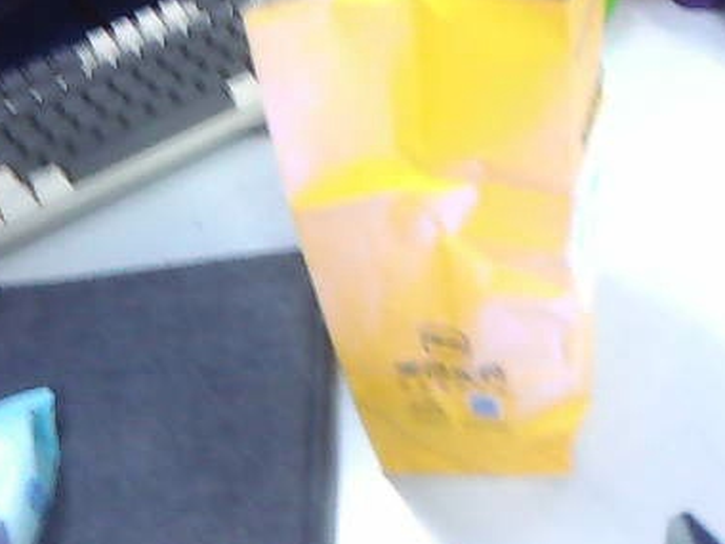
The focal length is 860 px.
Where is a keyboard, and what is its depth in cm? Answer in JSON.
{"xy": [50, 138], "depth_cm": 60.2}
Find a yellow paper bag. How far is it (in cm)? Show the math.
Pixel: (424, 33)
Edges: (268, 120), (590, 120)
Size in the image = 590 - 268 = 322 px
Physical size ≈ 9.7 cm
Depth = focal length · physical size / size in the image = 860 · 9.7 / 322 = 25.9 cm
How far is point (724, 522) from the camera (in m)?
0.40
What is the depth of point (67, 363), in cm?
48.8
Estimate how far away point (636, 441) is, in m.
0.43
